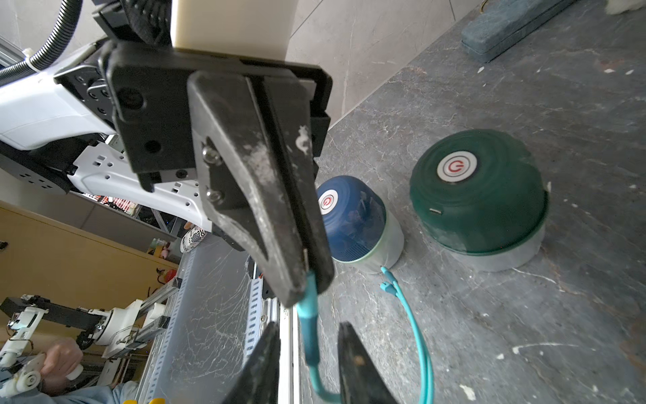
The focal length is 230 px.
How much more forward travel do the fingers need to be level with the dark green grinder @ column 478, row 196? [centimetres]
Around 7.8 centimetres.
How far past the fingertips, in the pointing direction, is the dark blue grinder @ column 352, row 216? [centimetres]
Around 13.6 centimetres.
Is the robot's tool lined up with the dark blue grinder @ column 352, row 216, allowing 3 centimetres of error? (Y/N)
N.
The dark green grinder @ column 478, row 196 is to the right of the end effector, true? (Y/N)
Y.
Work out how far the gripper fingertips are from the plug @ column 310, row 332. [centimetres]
Around 1.9 centimetres.
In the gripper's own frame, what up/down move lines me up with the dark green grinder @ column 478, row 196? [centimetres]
Up: 2.3 centimetres.
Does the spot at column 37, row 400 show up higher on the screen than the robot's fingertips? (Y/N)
N.
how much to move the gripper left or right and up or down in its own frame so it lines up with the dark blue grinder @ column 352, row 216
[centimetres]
Right: 4.0 centimetres and down: 2.5 centimetres.
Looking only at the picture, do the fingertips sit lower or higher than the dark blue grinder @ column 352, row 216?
Lower.
